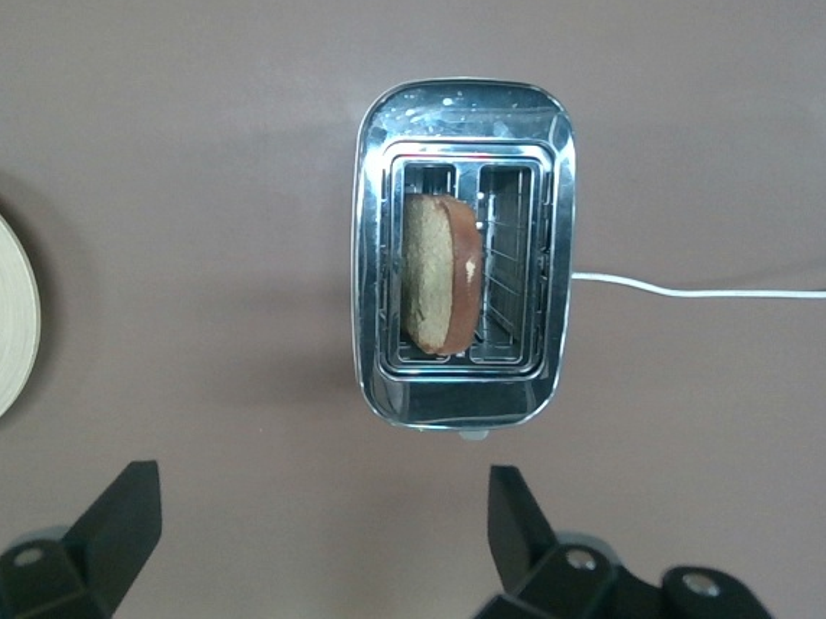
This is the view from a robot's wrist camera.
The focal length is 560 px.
(1) Is the toaster's width bigger than 9.2 centimeters?
Solution: yes
(2) What's the biggest dimension of the toaster?
Solution: around 24.5 centimeters
